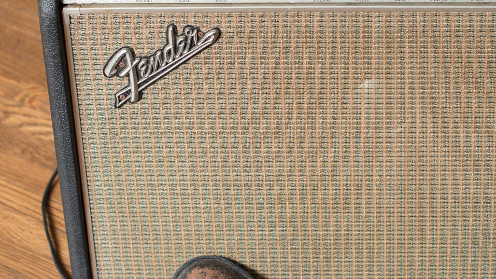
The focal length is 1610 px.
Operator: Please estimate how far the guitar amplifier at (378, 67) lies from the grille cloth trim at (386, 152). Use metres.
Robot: 0.09 m
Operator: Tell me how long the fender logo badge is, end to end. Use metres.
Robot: 0.12 m
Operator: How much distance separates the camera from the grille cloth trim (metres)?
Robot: 1.54 m
